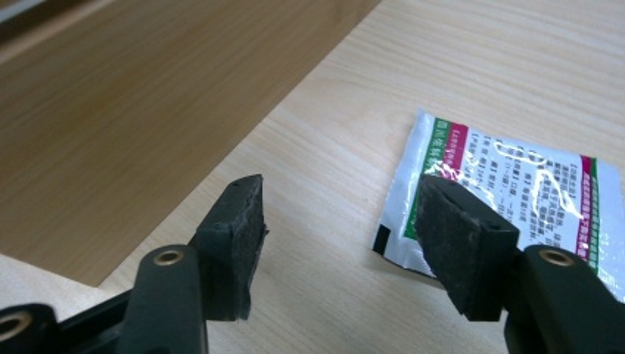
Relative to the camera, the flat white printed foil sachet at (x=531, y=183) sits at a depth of 12.3 centimetres.
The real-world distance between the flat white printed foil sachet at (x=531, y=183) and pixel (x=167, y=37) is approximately 13.6 centimetres.
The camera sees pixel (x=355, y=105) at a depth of 15.3 centimetres.
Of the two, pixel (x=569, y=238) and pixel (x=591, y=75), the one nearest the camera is pixel (x=569, y=238).
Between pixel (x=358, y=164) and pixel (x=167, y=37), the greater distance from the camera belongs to pixel (x=358, y=164).
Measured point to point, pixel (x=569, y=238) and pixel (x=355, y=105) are 9.9 centimetres apart.
